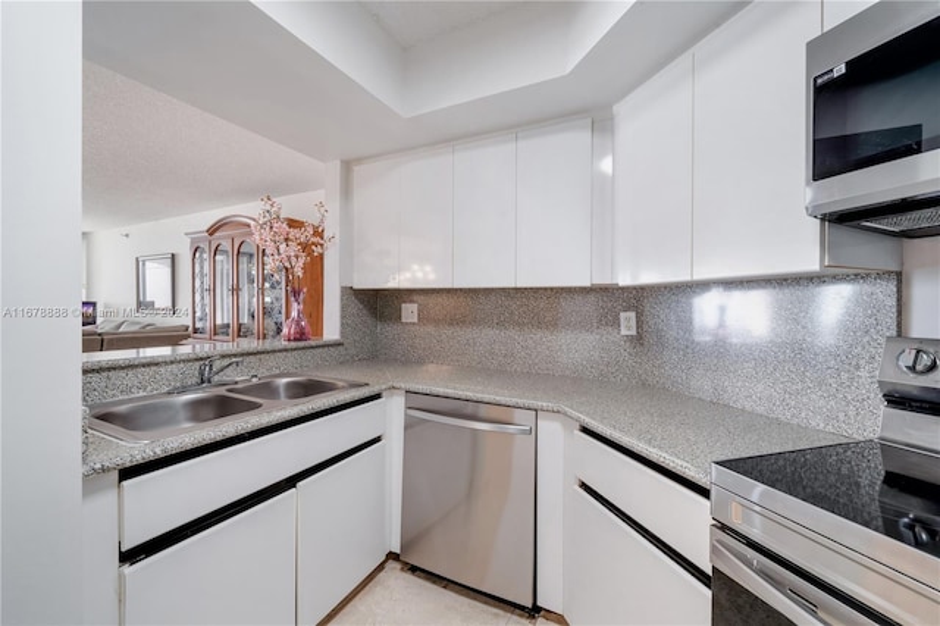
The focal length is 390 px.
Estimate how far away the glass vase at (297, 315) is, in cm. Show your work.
Edge pixels: (296, 288), (296, 341)
Actual size: about 29.7 cm
Size in pixels = 341 - 288 = 53 px
Distance = focal length * actual size / size in pixels = 390 * 29.7 / 53 = 218.5 cm
